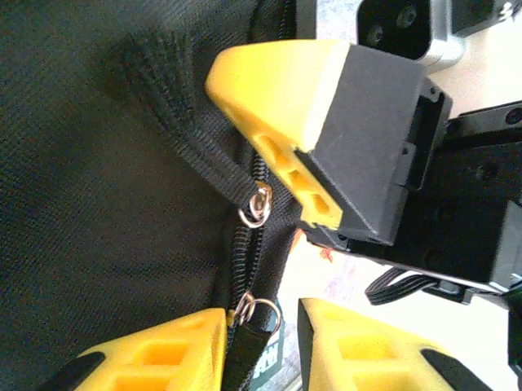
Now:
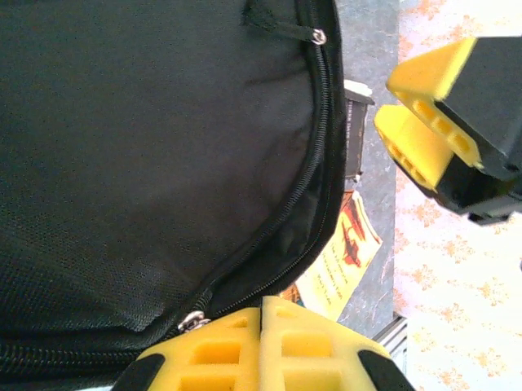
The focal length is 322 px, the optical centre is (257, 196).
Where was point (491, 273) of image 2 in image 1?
hidden
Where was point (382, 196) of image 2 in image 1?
hidden
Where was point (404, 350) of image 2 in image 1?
hidden
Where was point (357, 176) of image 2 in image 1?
hidden
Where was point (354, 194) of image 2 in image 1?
hidden
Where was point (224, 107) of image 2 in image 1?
hidden
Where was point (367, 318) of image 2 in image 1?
hidden
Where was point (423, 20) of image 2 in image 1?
hidden
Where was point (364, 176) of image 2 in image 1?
hidden
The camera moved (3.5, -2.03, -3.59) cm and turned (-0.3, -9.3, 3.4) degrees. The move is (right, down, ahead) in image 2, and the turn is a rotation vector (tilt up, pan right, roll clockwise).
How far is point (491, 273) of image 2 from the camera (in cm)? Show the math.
Same point in image 1: hidden, so can't triangulate
Estimated depth ≈ 59.9 cm
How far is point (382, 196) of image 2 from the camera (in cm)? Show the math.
Same point in image 1: hidden, so can't triangulate
Estimated depth ≈ 60.2 cm
